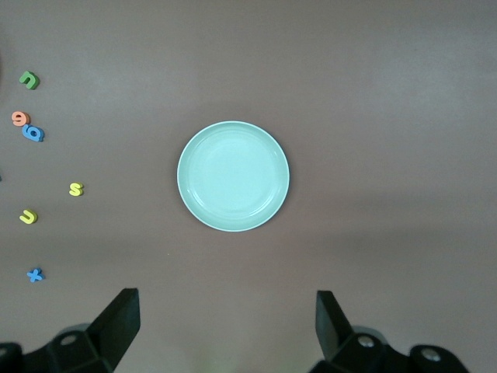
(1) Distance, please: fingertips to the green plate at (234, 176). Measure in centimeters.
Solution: 40 centimetres
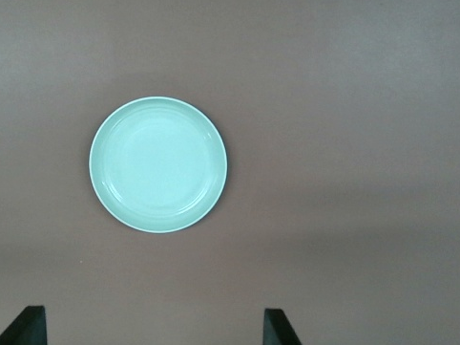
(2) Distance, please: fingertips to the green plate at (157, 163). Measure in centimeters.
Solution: 40 centimetres
